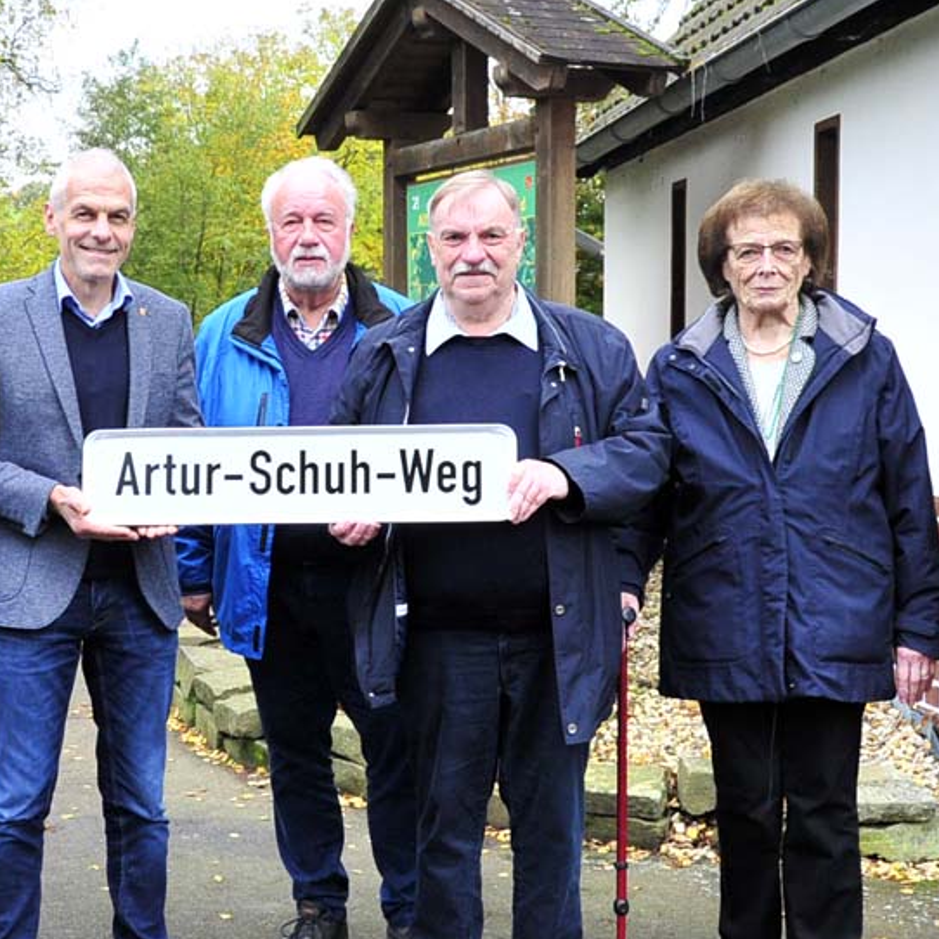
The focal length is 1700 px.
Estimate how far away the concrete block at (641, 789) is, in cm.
630.5
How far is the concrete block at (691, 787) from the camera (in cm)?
635.9
